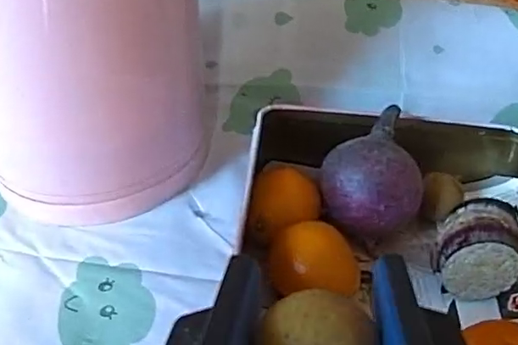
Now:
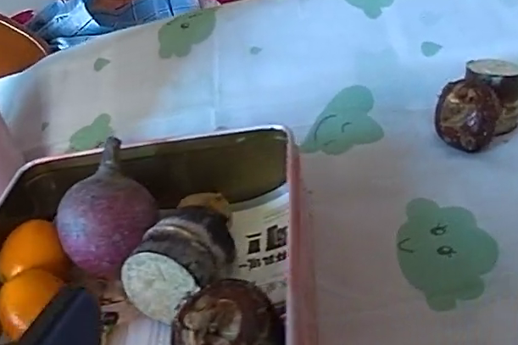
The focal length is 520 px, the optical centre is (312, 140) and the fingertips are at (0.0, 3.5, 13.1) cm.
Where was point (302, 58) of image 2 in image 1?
[477, 67]
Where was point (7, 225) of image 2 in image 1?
[265, 166]
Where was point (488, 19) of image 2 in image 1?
out of view
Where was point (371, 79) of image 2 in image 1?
out of view
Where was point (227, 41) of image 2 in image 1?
[413, 33]
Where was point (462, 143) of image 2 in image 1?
out of view
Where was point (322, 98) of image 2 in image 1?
[493, 107]
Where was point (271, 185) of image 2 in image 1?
[486, 173]
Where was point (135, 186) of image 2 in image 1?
[407, 156]
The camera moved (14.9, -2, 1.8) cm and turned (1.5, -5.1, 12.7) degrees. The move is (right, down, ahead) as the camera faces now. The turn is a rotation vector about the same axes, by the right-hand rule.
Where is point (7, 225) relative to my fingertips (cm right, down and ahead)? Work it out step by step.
In image 1: (265, 166)
Lens distortion: too large to triangulate
Depth by eye ~ 22.1 cm
Right of the camera ~ -15.0 cm
Down from the camera ~ 4.1 cm
From the fingertips = (right, down, depth) - fingertips = (-15.0, 4.1, 22.1) - (0.0, 3.5, 13.1) = (-15.0, 0.6, 9.0) cm
Would the fingertips close on that exact spot? no
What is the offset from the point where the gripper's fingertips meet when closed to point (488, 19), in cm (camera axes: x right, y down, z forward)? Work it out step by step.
In image 1: out of view, so can't triangulate
Depth by eye ~ 33.9 cm
Right of the camera ~ 12.2 cm
Down from the camera ~ -8.4 cm
From the fingertips = (right, down, depth) - fingertips = (12.2, -8.4, 33.9) - (0.0, 3.5, 13.1) = (12.2, -11.9, 20.8) cm
Would the fingertips close on that exact spot? no
